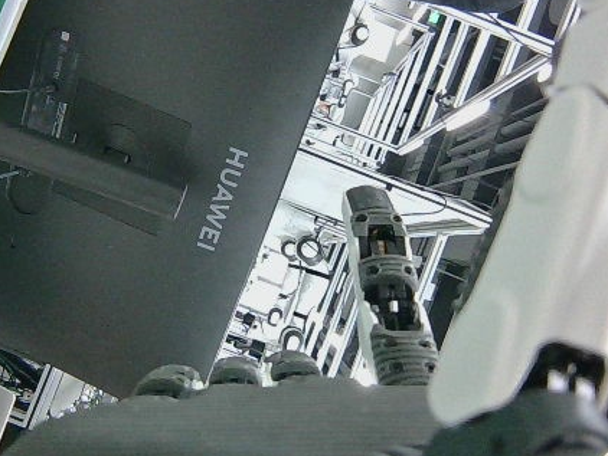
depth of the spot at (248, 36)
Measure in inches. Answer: Depth: 23.5 inches.
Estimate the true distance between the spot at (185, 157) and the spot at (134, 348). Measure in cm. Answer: Close to 21.3 centimeters.
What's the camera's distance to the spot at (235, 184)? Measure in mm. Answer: Looks like 631 millimeters.
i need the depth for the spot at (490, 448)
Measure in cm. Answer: Its depth is about 7.3 centimeters.
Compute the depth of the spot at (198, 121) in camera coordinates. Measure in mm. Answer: It's about 621 millimeters away.
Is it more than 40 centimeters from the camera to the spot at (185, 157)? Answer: Yes
